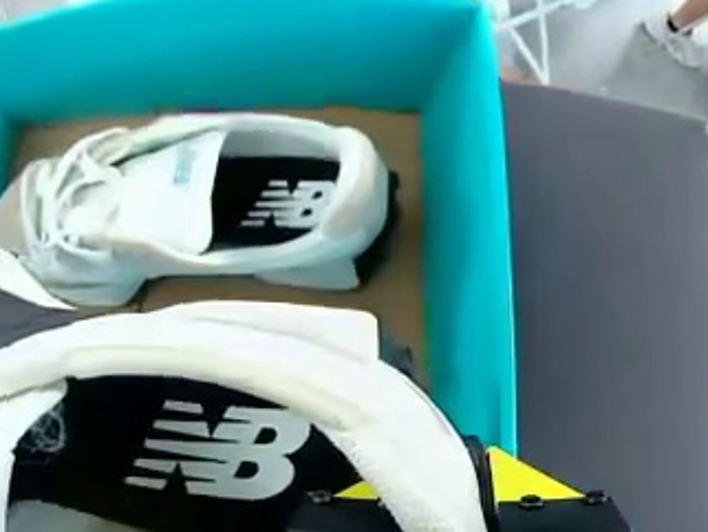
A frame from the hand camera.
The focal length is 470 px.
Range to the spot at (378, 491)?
75 millimeters or so.
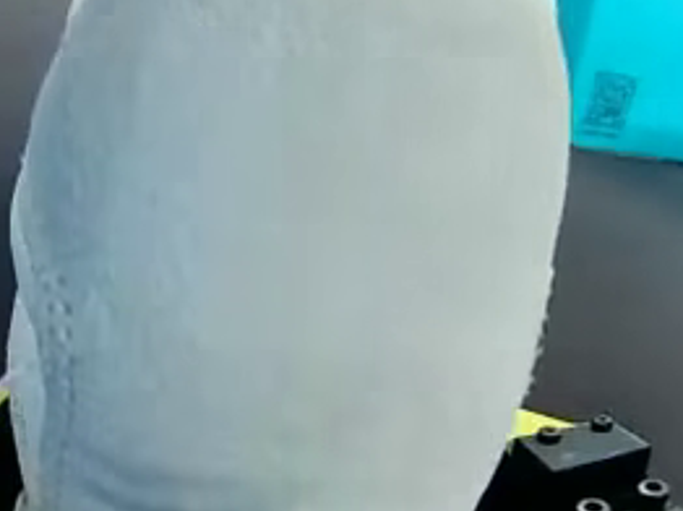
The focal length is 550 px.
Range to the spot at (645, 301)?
224 millimeters or so.
